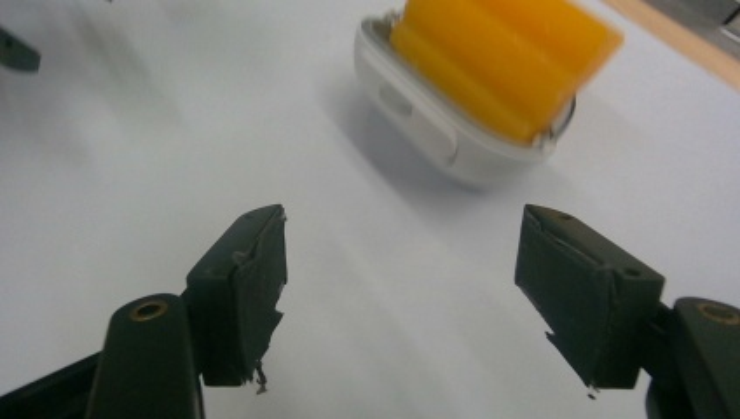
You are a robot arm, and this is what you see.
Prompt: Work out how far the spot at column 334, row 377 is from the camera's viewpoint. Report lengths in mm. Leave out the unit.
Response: 183

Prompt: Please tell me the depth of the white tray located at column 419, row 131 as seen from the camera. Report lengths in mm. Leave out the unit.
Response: 193

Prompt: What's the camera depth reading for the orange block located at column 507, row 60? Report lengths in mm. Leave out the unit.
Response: 188

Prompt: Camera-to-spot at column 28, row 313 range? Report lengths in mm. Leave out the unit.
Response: 199

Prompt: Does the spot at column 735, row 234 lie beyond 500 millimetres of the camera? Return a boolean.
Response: False

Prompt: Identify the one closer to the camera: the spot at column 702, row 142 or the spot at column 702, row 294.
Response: spot at column 702, row 294

